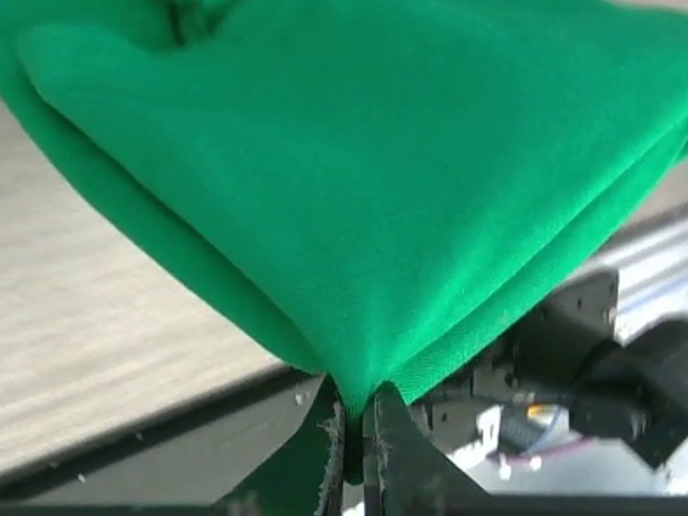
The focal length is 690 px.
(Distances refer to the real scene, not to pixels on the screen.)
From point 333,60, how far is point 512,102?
0.070 metres

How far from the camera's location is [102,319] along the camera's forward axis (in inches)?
12.52

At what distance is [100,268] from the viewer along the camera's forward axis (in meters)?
0.312

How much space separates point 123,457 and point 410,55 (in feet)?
0.785

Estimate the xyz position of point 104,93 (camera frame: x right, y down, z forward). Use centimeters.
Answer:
(-7.7, -5.3, 23.0)

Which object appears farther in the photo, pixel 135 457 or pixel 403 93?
pixel 135 457

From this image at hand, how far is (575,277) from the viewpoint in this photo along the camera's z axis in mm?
510

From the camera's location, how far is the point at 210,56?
0.263 meters

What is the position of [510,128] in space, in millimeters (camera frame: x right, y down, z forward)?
(47, -36, 193)

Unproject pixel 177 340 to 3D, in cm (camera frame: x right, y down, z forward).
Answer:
(-8.2, 4.1, 34.2)

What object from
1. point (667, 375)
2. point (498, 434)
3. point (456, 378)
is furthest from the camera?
point (498, 434)

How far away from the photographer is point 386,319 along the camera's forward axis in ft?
0.480

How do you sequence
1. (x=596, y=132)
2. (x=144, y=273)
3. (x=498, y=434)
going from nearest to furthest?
(x=596, y=132), (x=144, y=273), (x=498, y=434)

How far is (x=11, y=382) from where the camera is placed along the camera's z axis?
0.990 ft

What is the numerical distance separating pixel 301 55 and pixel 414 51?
4.2 centimetres

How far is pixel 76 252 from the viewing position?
0.998 ft

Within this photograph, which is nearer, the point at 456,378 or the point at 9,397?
the point at 9,397

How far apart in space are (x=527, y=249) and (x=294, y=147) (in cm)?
7.3

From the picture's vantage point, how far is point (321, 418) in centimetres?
11.7

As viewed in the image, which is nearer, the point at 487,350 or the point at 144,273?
the point at 144,273

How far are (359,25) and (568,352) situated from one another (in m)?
0.282

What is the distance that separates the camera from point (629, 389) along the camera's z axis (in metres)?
0.394

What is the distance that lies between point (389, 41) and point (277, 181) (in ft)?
0.261
